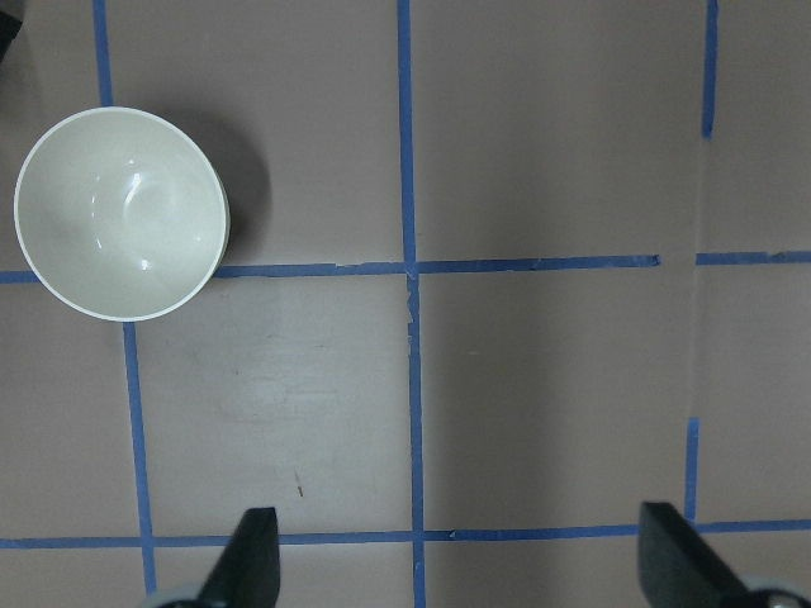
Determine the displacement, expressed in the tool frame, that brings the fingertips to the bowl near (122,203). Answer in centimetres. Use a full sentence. Measured from the fingertips in the gripper frame, the bowl near (122,203) lies 24.9 cm left, 10.5 cm up and 33.1 cm forward.
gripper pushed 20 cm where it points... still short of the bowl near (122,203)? yep
